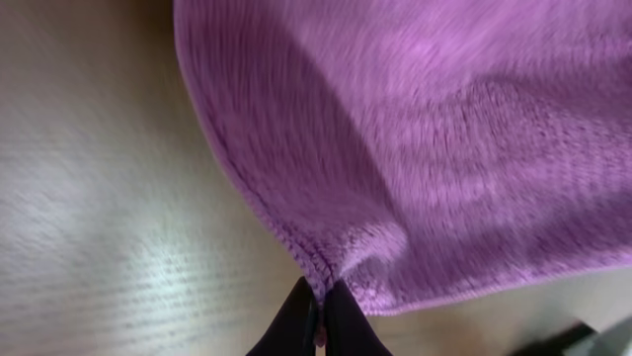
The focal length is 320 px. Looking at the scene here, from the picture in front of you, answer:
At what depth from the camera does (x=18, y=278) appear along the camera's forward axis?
0.132 m

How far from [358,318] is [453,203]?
15.0 cm

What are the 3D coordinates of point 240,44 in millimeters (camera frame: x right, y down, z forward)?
(-33, -56, 134)

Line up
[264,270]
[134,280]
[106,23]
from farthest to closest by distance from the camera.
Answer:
[264,270], [134,280], [106,23]

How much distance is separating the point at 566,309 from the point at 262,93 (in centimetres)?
53.5

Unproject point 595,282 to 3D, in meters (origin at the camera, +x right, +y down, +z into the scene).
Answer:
(0.404, 0.151, 0.463)

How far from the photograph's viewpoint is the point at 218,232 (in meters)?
0.165

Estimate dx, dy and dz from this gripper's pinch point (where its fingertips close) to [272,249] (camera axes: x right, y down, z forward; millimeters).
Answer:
(-26, 7, 89)

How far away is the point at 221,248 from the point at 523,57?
0.211m

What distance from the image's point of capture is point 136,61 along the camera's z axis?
0.399 feet

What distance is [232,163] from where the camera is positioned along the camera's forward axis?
140 millimetres

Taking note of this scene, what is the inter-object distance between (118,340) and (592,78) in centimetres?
31.9

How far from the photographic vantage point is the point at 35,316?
140mm

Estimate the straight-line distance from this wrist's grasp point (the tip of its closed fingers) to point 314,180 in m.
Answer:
0.068

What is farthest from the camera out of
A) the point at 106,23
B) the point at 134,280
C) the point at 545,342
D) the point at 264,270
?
the point at 545,342

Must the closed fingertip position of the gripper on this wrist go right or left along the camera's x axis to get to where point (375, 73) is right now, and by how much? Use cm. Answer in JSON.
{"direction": "right", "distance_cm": 3.1}

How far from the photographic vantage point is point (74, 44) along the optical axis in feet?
0.367

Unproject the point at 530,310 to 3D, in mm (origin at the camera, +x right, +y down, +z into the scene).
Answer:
(262, 162, 393)

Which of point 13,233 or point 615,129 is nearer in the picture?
point 13,233

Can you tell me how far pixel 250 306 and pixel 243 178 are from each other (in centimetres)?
9.2

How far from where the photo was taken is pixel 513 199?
0.670 feet

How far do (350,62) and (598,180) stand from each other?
0.186 m

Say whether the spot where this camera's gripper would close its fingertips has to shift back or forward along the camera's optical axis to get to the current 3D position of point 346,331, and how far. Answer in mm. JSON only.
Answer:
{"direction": "back", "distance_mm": 34}

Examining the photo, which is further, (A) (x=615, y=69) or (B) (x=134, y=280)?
(A) (x=615, y=69)

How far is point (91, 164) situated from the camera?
12.8 cm

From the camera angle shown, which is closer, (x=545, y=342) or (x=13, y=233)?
(x=13, y=233)

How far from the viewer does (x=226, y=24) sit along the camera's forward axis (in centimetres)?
12.8
